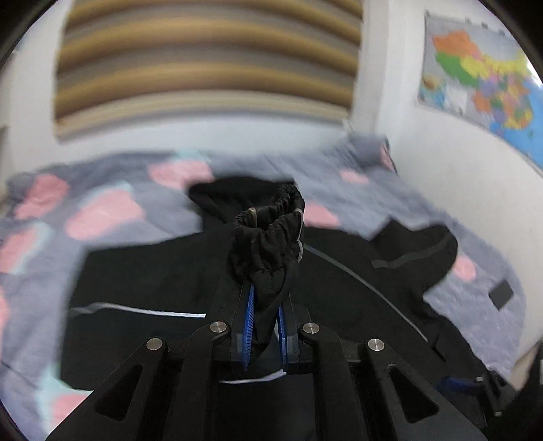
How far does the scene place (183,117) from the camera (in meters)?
0.675

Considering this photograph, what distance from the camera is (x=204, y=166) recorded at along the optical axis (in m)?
0.695

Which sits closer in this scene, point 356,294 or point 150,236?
point 356,294

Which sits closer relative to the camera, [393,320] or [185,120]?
[393,320]

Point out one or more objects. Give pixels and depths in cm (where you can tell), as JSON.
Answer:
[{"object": "slatted headboard", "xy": [203, 68], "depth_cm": 56.8}, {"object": "elastic sleeve cuff", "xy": [267, 234]}, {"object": "coloured map", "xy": [481, 80]}, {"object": "grey blanket", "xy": [101, 210], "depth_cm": 43.8}]

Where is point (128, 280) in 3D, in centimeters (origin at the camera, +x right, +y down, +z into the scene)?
(-22.8, 8.0, 28.4)

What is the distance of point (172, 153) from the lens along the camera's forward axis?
725 mm

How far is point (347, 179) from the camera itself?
79.9 cm

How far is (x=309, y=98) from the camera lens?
31.64 inches

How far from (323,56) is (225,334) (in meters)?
1.086

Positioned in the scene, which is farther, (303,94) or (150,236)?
(303,94)

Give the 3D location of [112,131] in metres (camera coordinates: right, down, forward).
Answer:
(-0.590, -0.384, 0.565)

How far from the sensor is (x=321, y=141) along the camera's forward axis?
992 mm

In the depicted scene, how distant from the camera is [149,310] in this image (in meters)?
0.251

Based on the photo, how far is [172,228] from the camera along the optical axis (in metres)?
0.444

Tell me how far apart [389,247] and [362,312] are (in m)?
0.213

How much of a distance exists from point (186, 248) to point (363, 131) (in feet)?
3.357

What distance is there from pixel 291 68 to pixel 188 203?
0.710 metres
